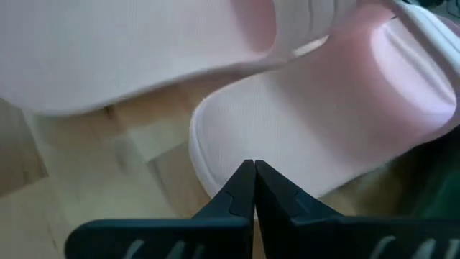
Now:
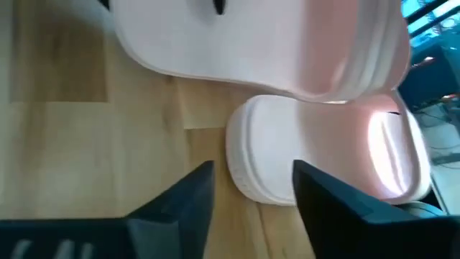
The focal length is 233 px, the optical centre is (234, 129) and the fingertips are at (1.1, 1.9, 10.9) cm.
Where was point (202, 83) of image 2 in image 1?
[149, 97]
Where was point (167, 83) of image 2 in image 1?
[109, 117]
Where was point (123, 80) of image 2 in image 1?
[57, 142]
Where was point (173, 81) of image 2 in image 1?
[115, 114]
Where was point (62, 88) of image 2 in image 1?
out of view
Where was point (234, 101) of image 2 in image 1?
[194, 101]
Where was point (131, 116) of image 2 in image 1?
[78, 178]
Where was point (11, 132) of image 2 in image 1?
out of view
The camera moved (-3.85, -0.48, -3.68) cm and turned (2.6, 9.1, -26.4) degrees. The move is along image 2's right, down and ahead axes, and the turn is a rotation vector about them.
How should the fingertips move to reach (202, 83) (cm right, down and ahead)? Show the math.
In image 1: (149, 97)
Lens distortion: small
Corrected for the turn = (149, 97) rotated by (-2.6, -9.1, 26.4) degrees = (129, 61)
Shift in x = 129 - 202 = -73 px
Pixels from centre = 129 - 234 = -105 px
Depth = (focal length * move right - pixels from centre * move ahead) / shift = (233 * (-3.85) - (-105) * (-3.68)) / (-73) = (-897.05 - 386.4) / (-73) = -1283.45 / (-73) = 17.6 cm
Right of the camera = (x - centre x) * depth / focal length = (202 - 234) * 17.6 / 233 = -2.4 cm
Down from the camera = (y - centre y) * depth / focal length = (83 - 129) * 17.6 / 233 = -3.5 cm
From the fingertips = (right, down, depth) - fingertips = (-2.4, -3.5, 17.6) - (1.1, 1.9, 10.9) = (-3.5, -5.4, 6.7) cm
Between the fingers? no
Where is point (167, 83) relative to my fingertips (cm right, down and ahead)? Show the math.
In image 1: (109, 117)
Lens distortion: small
Corrected for the turn = (109, 117) rotated by (-2.6, -9.1, 26.4) degrees = (77, 58)
Shift in x = 77 - 167 = -90 px
Pixels from centre = 77 - 234 = -157 px
Depth = (focal length * move right - pixels from centre * move ahead) / shift = (233 * (-3.85) - (-157) * (-3.68)) / (-90) = (-897.05 - 577.76) / (-90) = -1474.81 / (-90) = 16.4 cm
Right of the camera = (x - centre x) * depth / focal length = (167 - 234) * 16.4 / 233 = -4.7 cm
Down from the camera = (y - centre y) * depth / focal length = (83 - 129) * 16.4 / 233 = -3.2 cm
From the fingertips = (right, down, depth) - fingertips = (-4.7, -3.2, 16.4) - (1.1, 1.9, 10.9) = (-5.8, -5.1, 5.5) cm
Between the fingers? no
